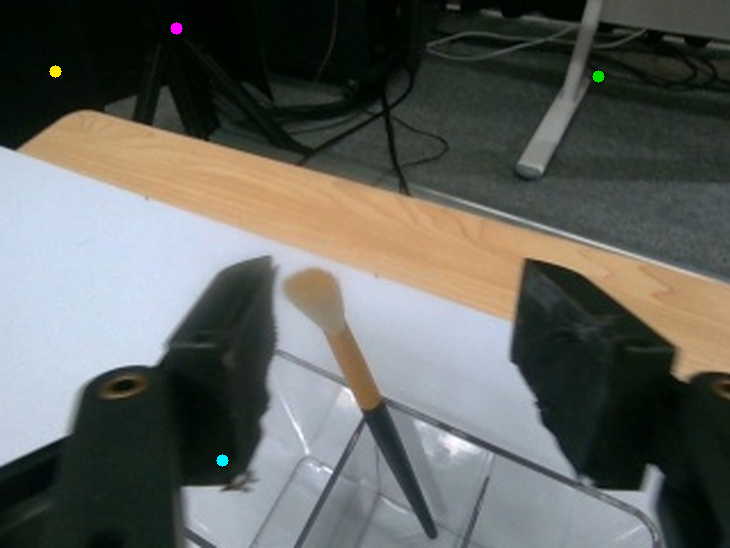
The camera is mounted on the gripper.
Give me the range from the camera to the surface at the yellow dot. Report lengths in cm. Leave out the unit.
111.5
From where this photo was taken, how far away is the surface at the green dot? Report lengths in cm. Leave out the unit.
162.0
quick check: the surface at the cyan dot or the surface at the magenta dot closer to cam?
surface at the cyan dot
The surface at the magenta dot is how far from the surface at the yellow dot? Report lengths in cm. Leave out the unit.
31.9
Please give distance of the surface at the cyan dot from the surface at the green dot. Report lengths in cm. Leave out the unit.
185.2
